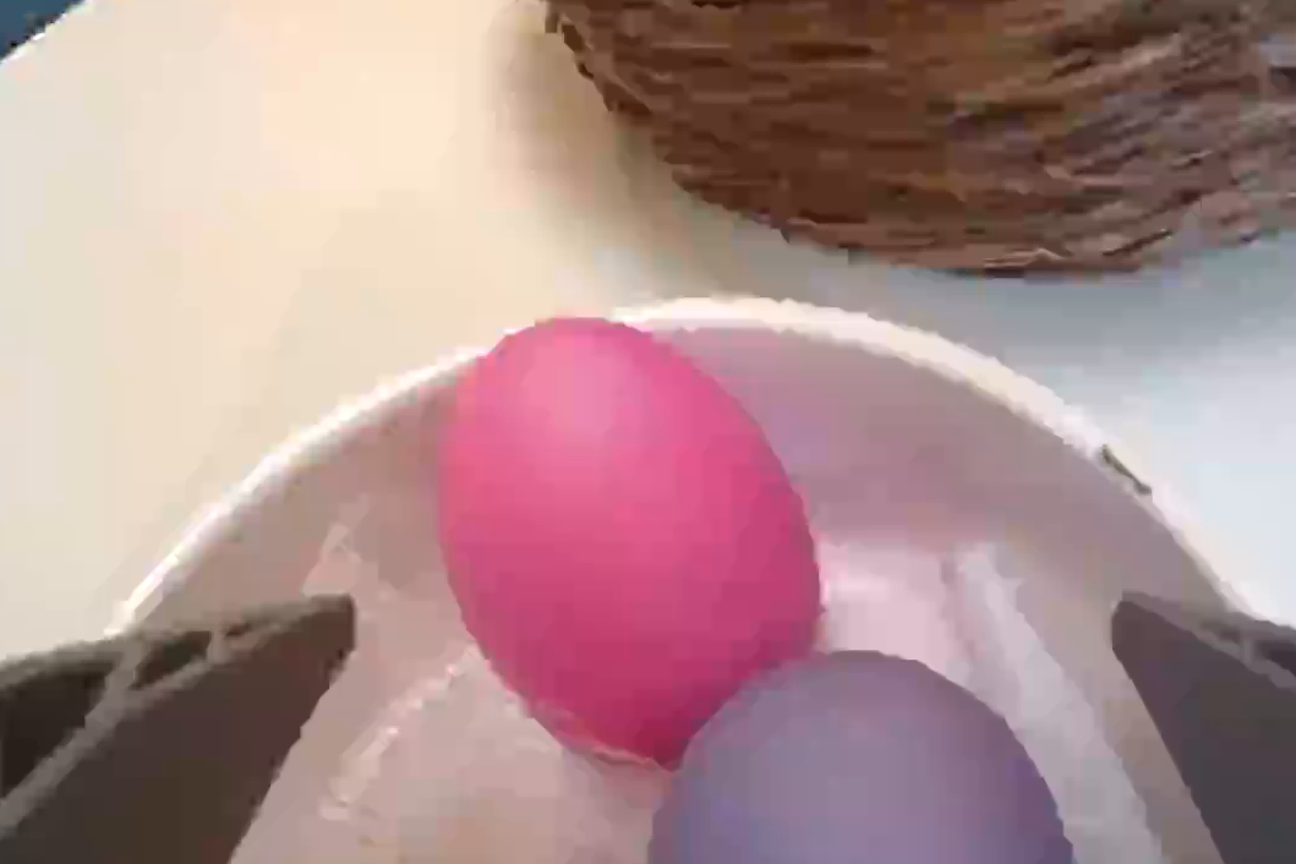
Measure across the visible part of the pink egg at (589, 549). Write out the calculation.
Real size: about 3.9 cm
Edge pixels: (476, 642), (752, 416)
Size in the image = sqrt((752 - 476)^2 + (642 - 416)^2) = 357 px
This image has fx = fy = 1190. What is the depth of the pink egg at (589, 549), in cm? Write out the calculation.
Distance = focal length * real size / size in the image = 1190 * 3.9 / 357 = 13.0 cm
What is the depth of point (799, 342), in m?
0.146
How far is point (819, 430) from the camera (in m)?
0.152
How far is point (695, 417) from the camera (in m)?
0.131
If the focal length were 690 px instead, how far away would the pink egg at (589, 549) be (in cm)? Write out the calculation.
Distance = focal length * real size / size in the image = 690 * 3.9 / 357 = 7.5 cm
